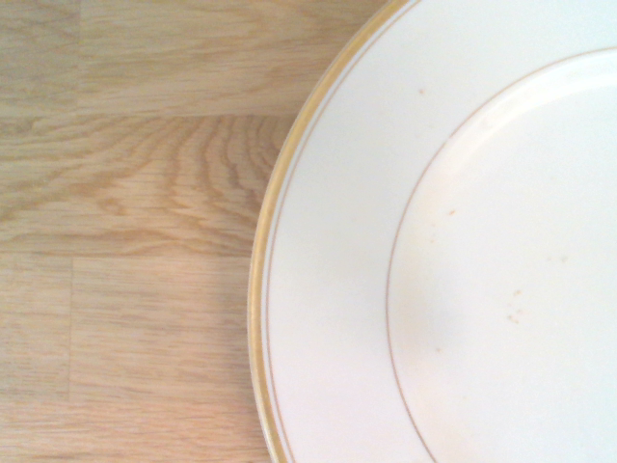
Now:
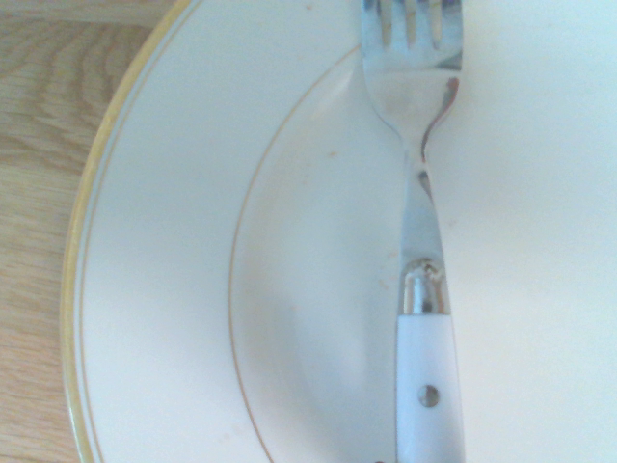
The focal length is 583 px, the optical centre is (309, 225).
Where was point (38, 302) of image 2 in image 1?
[204, 374]
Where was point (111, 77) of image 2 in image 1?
[234, 164]
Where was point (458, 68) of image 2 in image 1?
moved
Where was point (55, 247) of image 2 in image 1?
[211, 323]
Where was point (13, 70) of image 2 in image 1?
[140, 169]
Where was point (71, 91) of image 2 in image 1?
[200, 181]
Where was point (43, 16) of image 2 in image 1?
[160, 115]
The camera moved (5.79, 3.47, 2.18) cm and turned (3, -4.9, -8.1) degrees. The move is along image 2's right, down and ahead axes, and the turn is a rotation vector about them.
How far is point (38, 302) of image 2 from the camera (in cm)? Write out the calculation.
Same point in image 1: (204, 374)
Lens distortion: small
Without the rotation = (204, 374) rotated by (-3, 4.9, 8.1) degrees = (232, 392)
Disparity in x = 232 - 38 = 194 px
Pixels from centre = 232 - 309 = -77 px
Depth = (focal length * move right - pixels from centre * move ahead) / disparity = (583 * 5.79 - (-77) * 2.18) / 194 = (3375.57 - (-167.86)) / 194 = 3543.43 / 194 = 18.3 cm
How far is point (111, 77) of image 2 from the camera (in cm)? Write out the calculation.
Same point in image 1: (234, 164)
Lens distortion: small
Without the rotation = (234, 164) rotated by (-3, 4.9, 8.1) degrees = (291, 189)
Disparity in x = 291 - 111 = 180 px
Pixels from centre = 291 - 309 = -18 px
Depth = (focal length * move right - pixels from centre * move ahead) / disparity = (583 * 5.79 - (-18) * 2.18) / 180 = (3375.57 - (-39.24)) / 180 = 3414.81 / 180 = 19.0 cm
